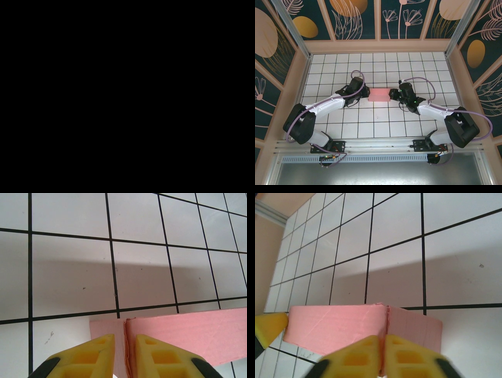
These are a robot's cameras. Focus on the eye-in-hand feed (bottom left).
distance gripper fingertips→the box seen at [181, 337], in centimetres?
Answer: 4.2
